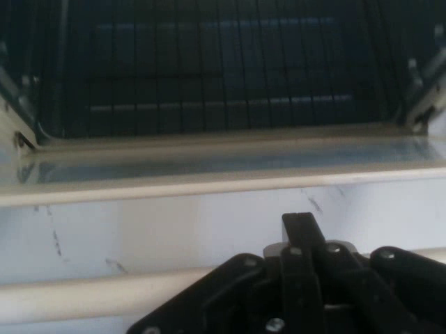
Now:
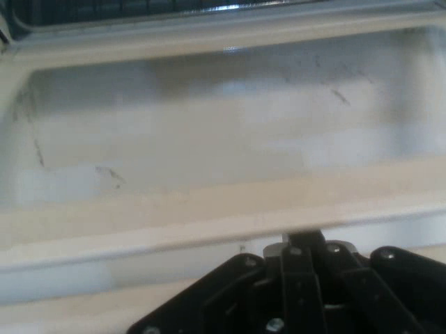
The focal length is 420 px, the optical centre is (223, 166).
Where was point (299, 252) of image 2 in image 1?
on the gripper
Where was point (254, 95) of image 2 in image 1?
[241, 200]
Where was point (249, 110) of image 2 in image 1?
[236, 214]
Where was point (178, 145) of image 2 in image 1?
[175, 243]
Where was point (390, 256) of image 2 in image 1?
on the gripper
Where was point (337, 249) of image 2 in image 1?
on the gripper
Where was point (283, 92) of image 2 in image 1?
[266, 198]
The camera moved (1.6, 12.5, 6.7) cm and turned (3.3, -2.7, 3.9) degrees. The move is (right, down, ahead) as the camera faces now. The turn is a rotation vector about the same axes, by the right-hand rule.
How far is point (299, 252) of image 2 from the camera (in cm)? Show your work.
In image 1: it moves with the camera, so can't triangulate
Depth ≈ 13.6 cm
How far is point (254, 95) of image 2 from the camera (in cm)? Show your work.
In image 1: (241, 200)
Lens distortion: small
With the camera's turn undone = (241, 200) rotated by (-3.3, 2.7, -3.9) degrees = (264, 223)
Disparity in y = 223 - 95 = 128 px
Pixels from centre = 223 - 166 = 57 px
Depth = (focal length * move down - pixels from centre * move ahead) / disparity = (420 * 12.5 - 57 * 6.7) / 128 = (5250 - 381.9) / 128 = 4868.1 / 128 = 38.0 cm
